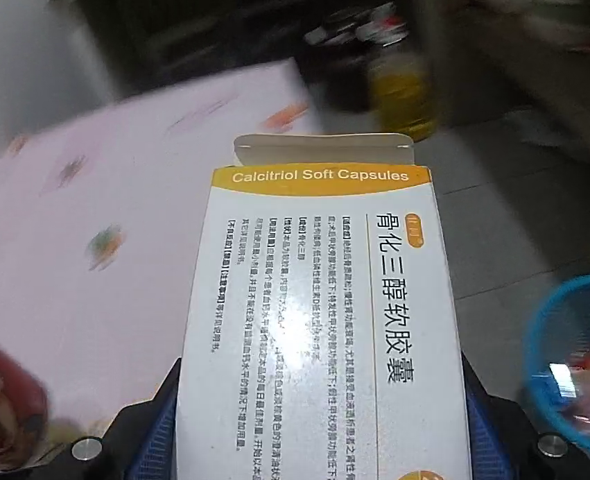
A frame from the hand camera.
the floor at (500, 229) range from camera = 33.6 in
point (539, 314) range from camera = 18.8 in
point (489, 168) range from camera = 39.2 in
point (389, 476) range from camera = 3.3 in
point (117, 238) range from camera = 14.5 in
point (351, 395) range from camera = 3.7 in
